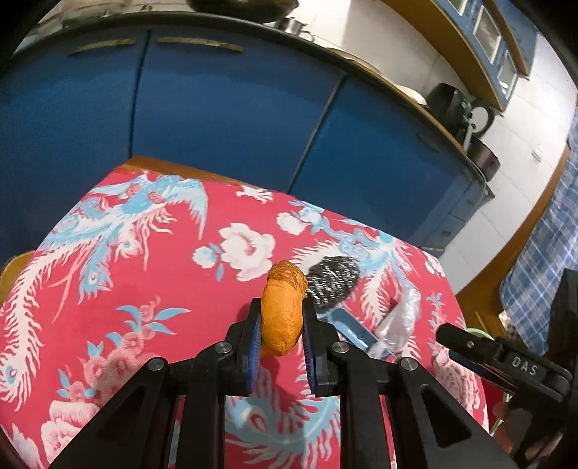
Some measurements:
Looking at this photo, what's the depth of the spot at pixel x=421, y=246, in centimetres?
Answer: 103.0 centimetres
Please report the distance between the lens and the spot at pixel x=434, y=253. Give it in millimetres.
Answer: 1155 millimetres
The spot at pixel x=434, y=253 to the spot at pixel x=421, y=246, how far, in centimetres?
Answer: 23.7 centimetres
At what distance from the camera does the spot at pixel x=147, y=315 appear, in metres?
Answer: 0.135 metres
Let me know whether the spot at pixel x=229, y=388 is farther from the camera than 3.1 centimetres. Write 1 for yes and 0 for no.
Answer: 1
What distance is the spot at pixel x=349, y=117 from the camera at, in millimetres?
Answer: 426 millimetres
